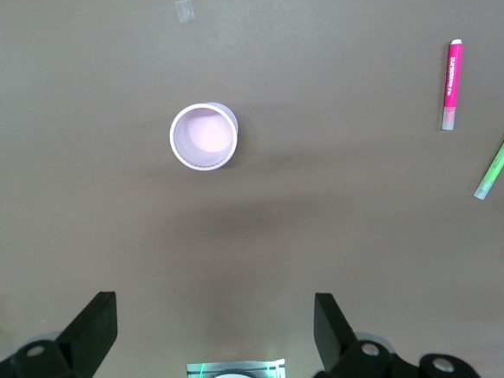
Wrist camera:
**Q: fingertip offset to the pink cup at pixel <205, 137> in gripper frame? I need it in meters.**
left 0.043 m, up 0.086 m, forward 0.384 m

